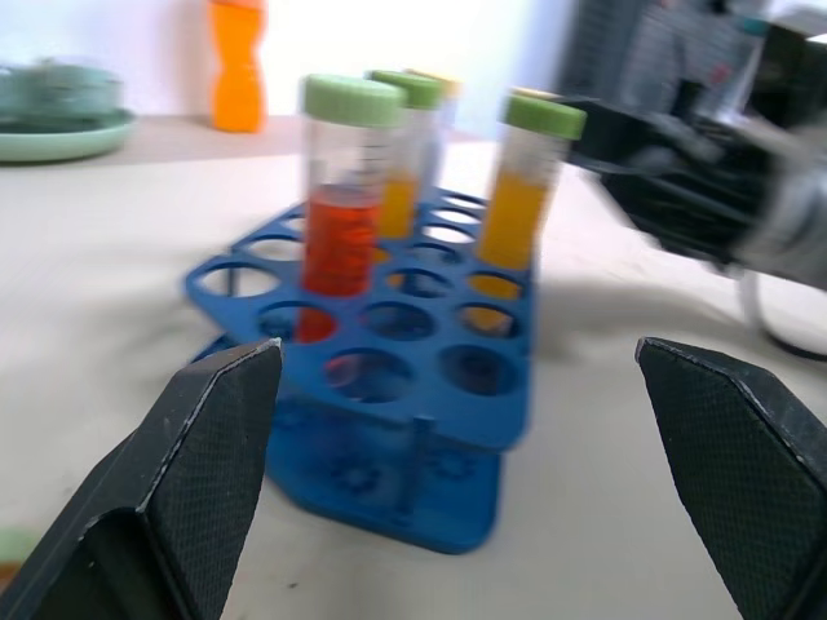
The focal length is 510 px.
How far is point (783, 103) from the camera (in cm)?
22.5
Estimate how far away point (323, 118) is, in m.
0.162
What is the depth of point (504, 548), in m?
0.162
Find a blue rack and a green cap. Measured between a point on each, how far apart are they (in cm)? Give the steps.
Blue rack: at (401, 410), depth ≈ 14.5 cm
Green cap: at (340, 100), depth ≈ 15.8 cm
Difference in the image plane ≈ 9.6 cm
Depth difference = 15.8 - 14.5 = 1.3 cm
Straight-line distance = √(difference in the image plane² + depth difference²) = √(9.6² + 1.3²) = 9.7 cm
